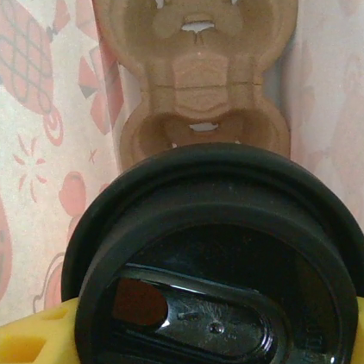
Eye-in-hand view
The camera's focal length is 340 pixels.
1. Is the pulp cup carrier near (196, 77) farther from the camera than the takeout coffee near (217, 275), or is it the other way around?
pulp cup carrier
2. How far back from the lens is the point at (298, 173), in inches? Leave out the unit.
3.2
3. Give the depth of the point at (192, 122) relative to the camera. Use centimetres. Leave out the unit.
22.7
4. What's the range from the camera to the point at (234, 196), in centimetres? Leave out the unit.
7.4
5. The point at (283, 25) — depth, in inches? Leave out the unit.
7.8
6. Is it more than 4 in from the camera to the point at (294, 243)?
Nope
